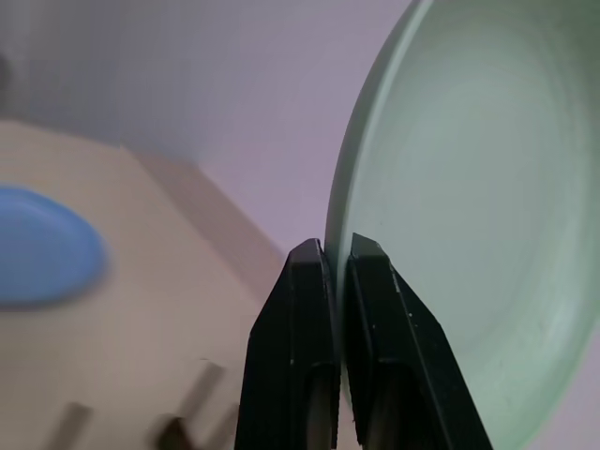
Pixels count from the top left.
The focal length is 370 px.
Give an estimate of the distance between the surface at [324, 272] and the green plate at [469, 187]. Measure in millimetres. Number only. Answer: 87
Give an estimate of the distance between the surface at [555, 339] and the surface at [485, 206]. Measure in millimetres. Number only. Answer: 88
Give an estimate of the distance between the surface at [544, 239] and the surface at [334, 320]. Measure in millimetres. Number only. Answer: 156
